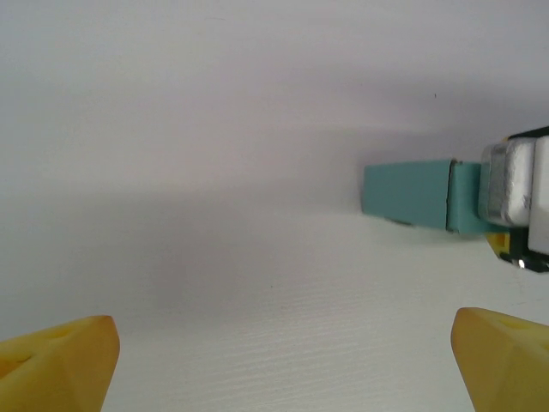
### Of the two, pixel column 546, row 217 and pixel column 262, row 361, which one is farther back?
Pixel column 262, row 361.

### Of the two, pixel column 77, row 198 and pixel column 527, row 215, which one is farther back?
Pixel column 77, row 198.

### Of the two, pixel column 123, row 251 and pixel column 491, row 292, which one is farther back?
Pixel column 491, row 292.

